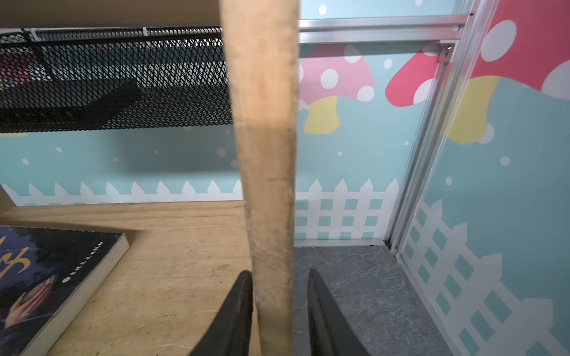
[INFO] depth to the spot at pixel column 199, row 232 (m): 0.247
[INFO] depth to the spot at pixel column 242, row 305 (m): 0.078
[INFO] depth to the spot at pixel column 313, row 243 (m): 0.508
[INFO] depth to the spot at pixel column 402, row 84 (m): 0.368
